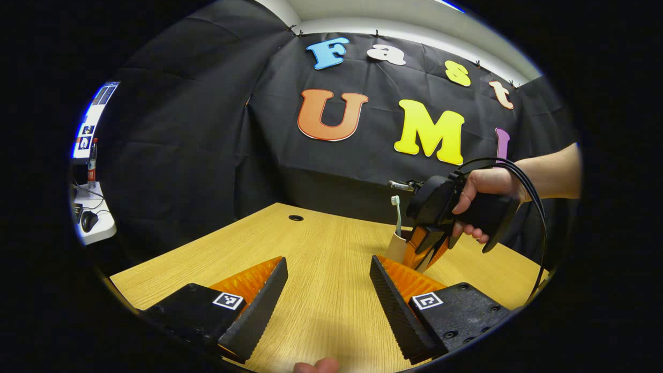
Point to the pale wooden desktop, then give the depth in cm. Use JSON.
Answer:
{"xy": [323, 293], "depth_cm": 22.0}

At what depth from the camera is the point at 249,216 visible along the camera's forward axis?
472 millimetres

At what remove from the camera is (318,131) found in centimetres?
66.9

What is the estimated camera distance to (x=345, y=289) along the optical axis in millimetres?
238

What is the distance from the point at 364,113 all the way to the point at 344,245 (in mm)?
581

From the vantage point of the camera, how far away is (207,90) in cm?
40.6

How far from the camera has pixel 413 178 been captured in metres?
0.64

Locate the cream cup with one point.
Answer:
(397, 246)

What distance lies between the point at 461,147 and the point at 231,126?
1.00m

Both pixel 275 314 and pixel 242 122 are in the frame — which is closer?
pixel 275 314

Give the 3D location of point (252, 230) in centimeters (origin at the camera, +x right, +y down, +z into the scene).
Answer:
(-20.2, 12.6, 38.9)

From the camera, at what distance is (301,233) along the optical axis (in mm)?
445

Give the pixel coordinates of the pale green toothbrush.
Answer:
[399, 225]

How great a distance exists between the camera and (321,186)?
0.68 m

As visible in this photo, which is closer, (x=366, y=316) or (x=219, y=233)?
(x=366, y=316)

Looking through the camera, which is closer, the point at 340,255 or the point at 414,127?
the point at 340,255

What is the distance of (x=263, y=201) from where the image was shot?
707 millimetres

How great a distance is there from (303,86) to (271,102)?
6.88 inches

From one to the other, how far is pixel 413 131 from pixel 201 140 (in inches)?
32.73

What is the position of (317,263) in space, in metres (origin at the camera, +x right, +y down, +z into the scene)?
(-0.028, 0.173, 0.307)
